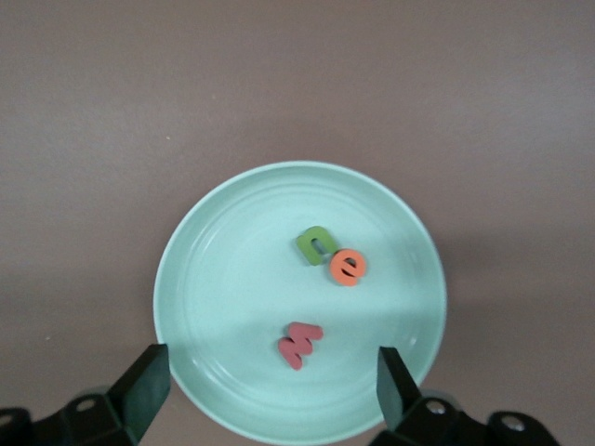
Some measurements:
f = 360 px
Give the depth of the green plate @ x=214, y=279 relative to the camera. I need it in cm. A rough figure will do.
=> 26 cm
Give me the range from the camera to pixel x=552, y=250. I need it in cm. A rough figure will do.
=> 27 cm
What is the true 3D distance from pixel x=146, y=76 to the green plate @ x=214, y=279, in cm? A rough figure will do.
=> 15 cm
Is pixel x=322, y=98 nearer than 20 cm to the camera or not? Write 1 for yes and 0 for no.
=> 0
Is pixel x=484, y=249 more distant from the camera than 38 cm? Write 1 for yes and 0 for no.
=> 0
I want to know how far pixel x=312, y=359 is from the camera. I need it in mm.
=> 268 mm
